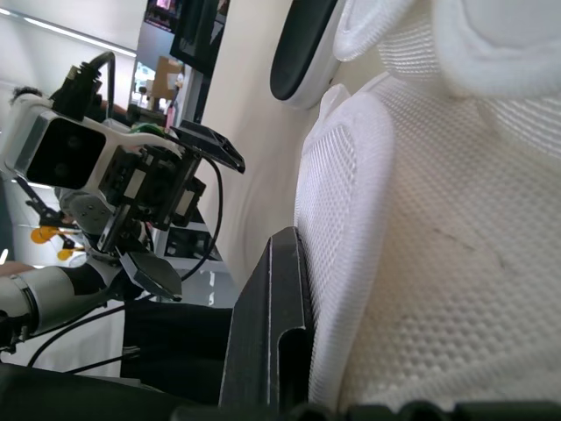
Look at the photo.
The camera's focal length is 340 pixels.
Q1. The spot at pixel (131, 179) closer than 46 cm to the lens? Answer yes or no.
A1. yes

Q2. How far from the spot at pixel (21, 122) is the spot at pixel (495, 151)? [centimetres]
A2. 21.5 cm

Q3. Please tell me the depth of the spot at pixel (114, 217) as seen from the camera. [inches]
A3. 8.7 in

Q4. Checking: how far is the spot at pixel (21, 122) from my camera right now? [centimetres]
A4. 17.9 cm

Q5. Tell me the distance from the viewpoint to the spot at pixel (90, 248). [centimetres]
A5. 36.7 cm

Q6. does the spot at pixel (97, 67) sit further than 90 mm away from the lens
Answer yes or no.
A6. yes

